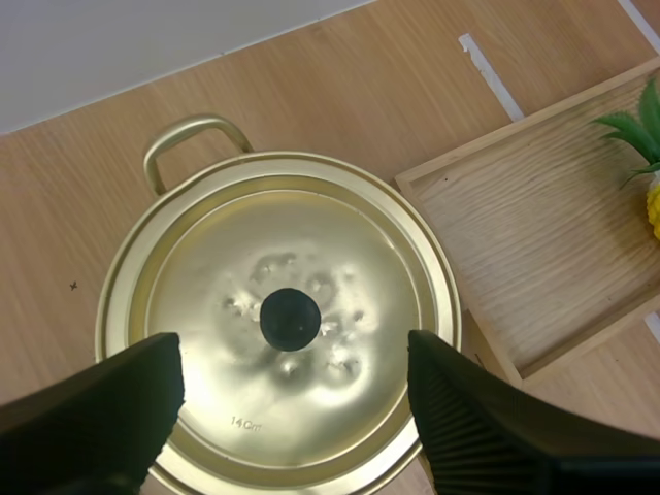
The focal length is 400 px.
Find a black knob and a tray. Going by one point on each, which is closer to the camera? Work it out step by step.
Black knob: at (290, 318), depth ~ 16.7 cm
Tray: at (536, 228), depth ~ 28.9 cm
Comparison: 16.7 < 28.9
Answer: black knob
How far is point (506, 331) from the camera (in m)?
0.269
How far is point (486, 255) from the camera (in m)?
0.280
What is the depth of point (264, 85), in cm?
30.0
